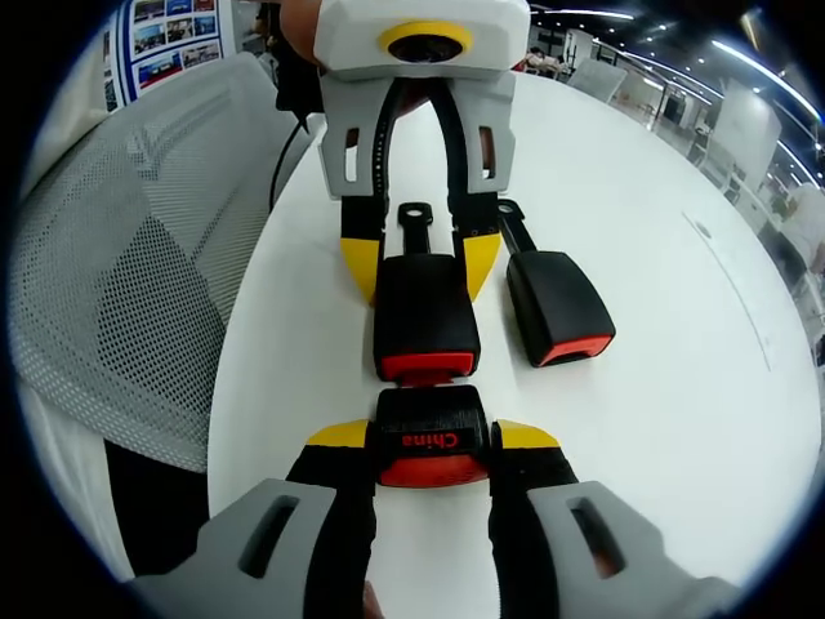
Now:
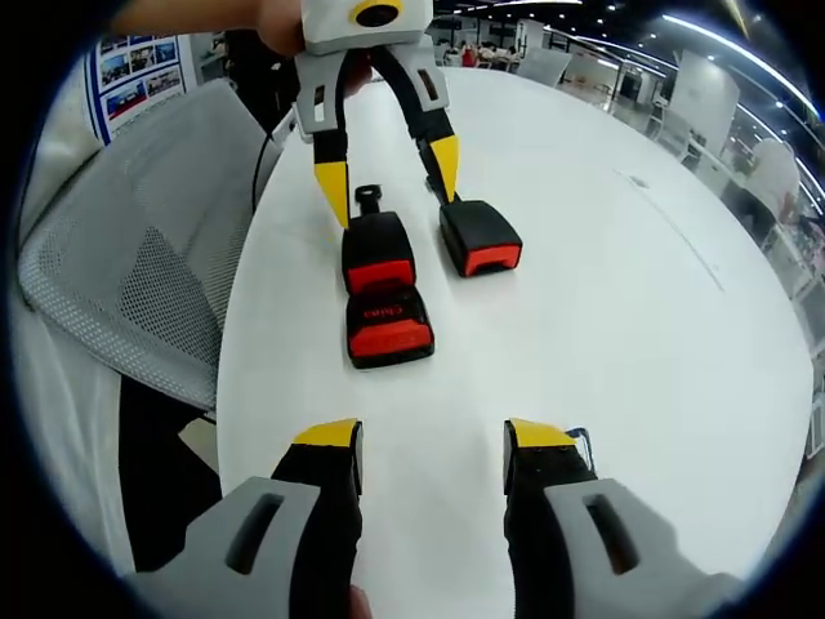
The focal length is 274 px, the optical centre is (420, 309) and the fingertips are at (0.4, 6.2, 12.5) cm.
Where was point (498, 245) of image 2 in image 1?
[588, 336]
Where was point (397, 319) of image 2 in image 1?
[449, 453]
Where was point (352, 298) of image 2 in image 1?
[386, 390]
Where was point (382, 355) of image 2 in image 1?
[422, 487]
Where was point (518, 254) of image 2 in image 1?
[607, 343]
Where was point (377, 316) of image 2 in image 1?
[420, 446]
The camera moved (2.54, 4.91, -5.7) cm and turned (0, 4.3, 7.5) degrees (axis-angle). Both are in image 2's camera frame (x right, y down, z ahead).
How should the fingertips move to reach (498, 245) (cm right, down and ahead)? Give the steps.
In image 1: (588, 336)
Lens distortion: large, but it mostly cancels out here
Corrected for the turn = (588, 336) rotated by (0, -4.3, -7.5) degrees = (563, 315)
Parallax in y = 315 − 245 = 70 px
Pixels from centre = 315 − 309 = 6 px
Depth = (focal length × move down − pixels from centre × move ahead) ÷ parallax = (274 × 4.91 − 6 × (-5.7)) ÷ 70 = (1345.34 − (-34.2)) ÷ 70 = 1379.54 ÷ 70 = 19.7 cm
Right of the camera ≈ 5.9 cm
Down from the camera ≈ -4.8 cm
Offset = (right, down, depth) − fingertips = (5.9, -4.8, 19.7) − (0.4, 6.2, 12.5) = (5.5, -11.0, 7.2) cm
Would closing now pinch that exact spot? no
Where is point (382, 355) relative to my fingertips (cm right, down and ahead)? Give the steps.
In image 1: (422, 487)
Lens distortion: too large to triangulate
Estimated depth ≈ 15.5 cm
Right of the camera = (x − centre x) × depth ÷ focal length = (382 − 420) × 15.5 ÷ 274 = -2.1 cm
Down from the camera = (y − centre y) × depth ÷ focal length = (355 − 309) × 15.5 ÷ 274 = 2.6 cm
Offset = (right, down, depth) − fingertips = (-2.1, 2.6, 15.5) − (0.4, 6.2, 12.5) = (-2.5, -3.6, 3.0) cm
Would closing now pinch that exact spot? no
